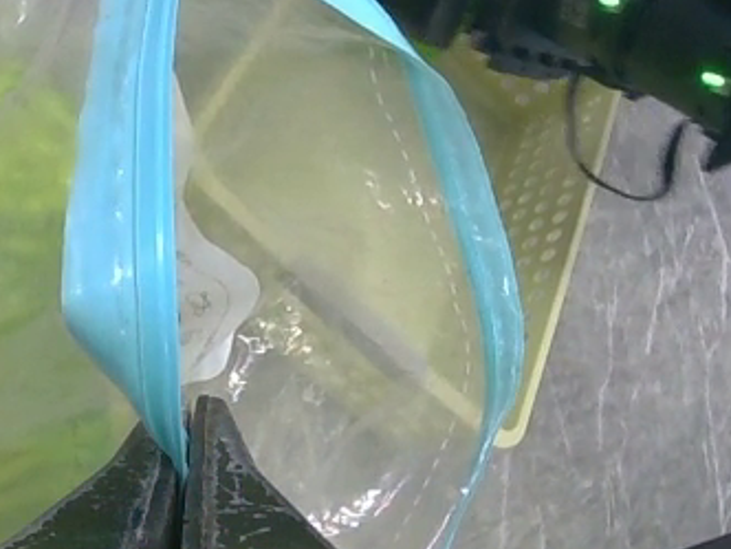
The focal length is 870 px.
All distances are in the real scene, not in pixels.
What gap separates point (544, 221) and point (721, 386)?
0.304 m

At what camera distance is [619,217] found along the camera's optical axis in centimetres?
69.3

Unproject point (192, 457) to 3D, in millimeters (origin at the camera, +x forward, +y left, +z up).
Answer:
(112, 23, -24)

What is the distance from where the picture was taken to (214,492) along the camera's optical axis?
3.74 inches

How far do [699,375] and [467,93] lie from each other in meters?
0.297

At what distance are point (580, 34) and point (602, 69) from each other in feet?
0.111

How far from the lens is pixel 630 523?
0.598m

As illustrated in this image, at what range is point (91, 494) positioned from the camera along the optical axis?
96 millimetres

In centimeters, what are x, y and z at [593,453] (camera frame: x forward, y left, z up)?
(59.1, -14.8, -11.8)

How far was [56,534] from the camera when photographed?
0.271 ft

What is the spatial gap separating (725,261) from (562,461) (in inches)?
12.42

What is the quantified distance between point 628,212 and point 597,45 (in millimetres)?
330

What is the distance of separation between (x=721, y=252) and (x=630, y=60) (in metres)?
0.453

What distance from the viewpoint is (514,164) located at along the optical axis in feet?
1.889

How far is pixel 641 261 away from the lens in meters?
0.698

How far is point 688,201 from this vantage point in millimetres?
774

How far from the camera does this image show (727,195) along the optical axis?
829mm

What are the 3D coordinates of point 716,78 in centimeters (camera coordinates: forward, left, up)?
(35.8, -13.3, 7.5)
